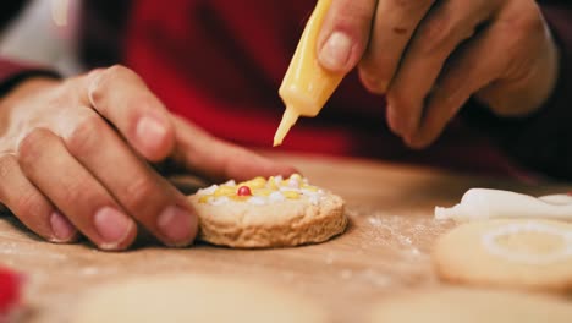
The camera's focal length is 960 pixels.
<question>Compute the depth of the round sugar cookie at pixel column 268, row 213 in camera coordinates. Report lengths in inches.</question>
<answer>15.7</answer>
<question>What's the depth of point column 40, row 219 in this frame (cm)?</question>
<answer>40.5</answer>
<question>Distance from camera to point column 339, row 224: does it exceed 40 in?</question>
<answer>No</answer>
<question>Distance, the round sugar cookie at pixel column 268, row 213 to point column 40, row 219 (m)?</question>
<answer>0.096</answer>
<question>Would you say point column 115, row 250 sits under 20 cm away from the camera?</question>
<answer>No</answer>
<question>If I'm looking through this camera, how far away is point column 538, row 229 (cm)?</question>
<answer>37.7</answer>
